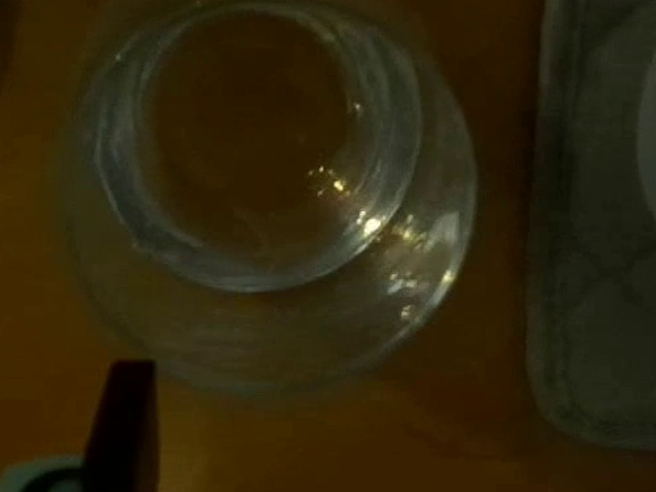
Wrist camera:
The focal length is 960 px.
The grey mat near 594,343 sits 29.3 cm from the camera.
Along the camera's viewing axis, the point at 508,36 is 26.8 cm out.
Going straight from the grey mat near 594,343 to the point at 429,133 covers 8.3 cm.
Relative to the camera, the point at 391,256 sits at a depth of 27.3 cm.
The range from the camera to the point at 429,133 is 26.6 cm.
